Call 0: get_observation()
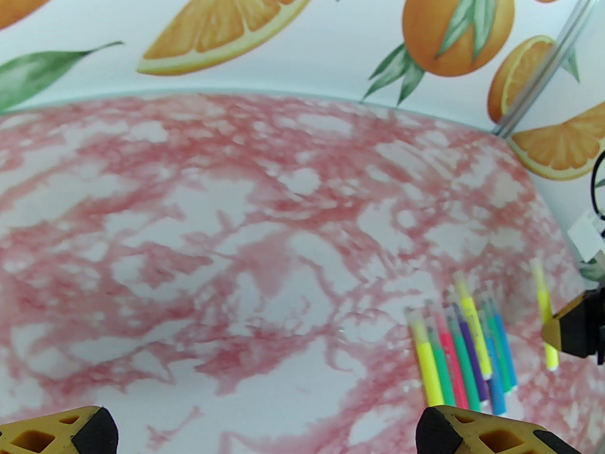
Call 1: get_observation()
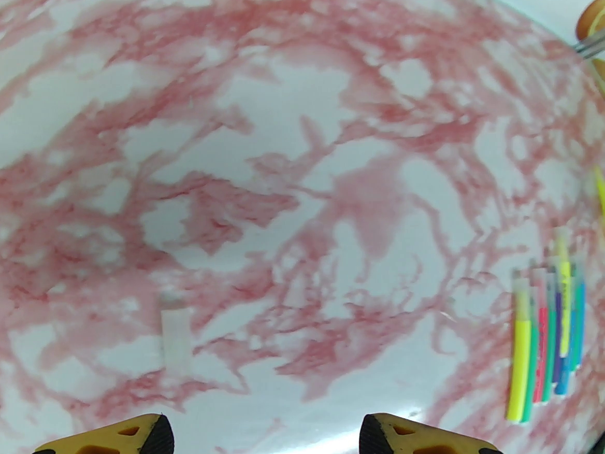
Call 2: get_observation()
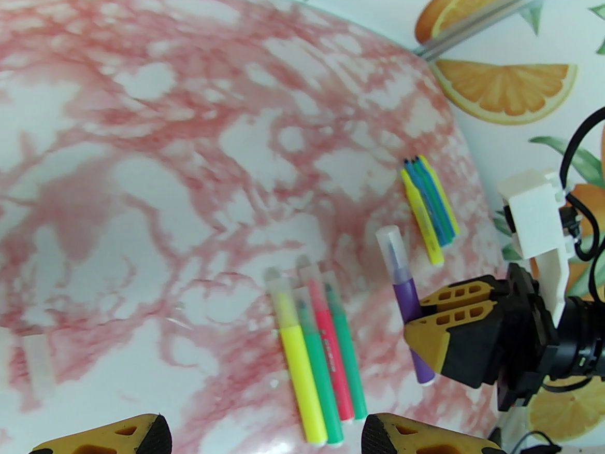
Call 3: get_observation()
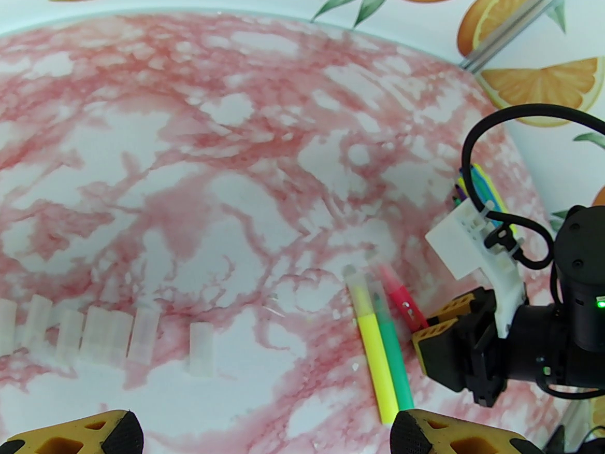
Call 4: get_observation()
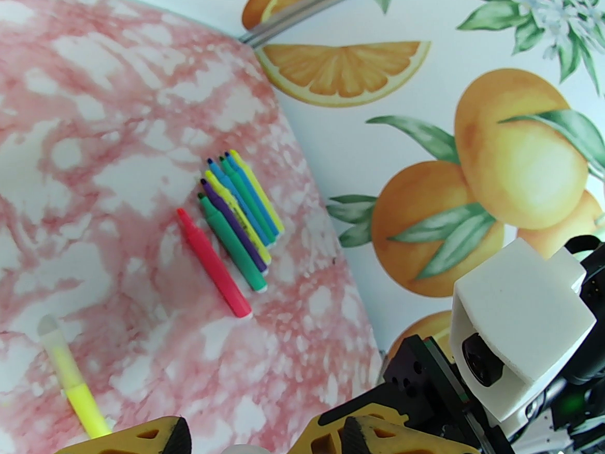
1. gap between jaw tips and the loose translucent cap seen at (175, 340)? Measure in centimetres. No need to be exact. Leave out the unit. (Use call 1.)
11
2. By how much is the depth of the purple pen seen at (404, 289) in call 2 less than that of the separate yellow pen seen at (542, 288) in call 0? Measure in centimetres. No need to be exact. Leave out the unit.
7
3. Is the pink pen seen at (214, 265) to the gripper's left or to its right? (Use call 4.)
left
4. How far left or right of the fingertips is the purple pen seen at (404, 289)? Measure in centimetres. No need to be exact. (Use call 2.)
right: 10
